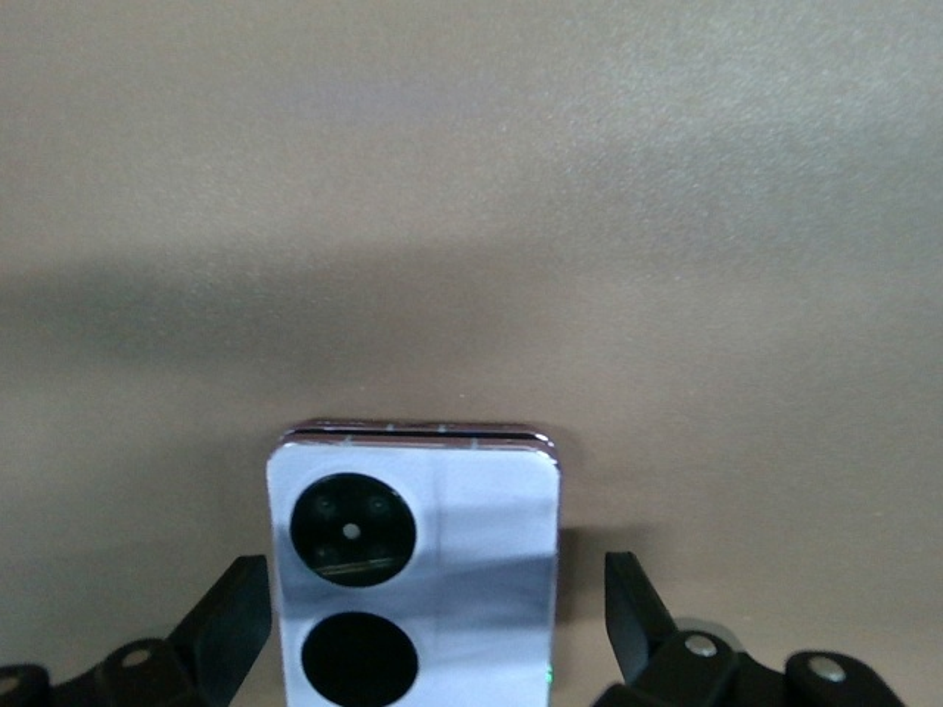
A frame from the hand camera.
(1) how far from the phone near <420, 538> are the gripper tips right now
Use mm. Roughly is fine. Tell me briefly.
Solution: Measured from the fingertips, the phone near <420, 538> is 32 mm away.
